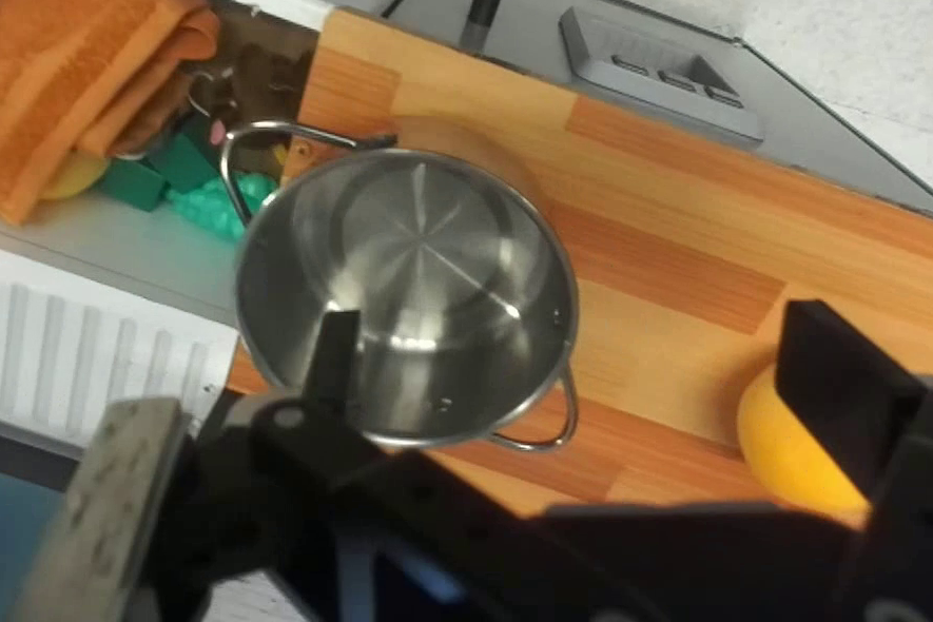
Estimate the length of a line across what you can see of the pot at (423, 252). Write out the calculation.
Real size ≈ 13.6 cm
Edges: (236, 279), (577, 292)
Size in pixels = √((577 − 236)² + (292 − 279)²) = 341 px
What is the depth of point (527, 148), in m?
0.347
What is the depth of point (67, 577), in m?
0.083
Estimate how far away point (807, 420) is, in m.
0.151
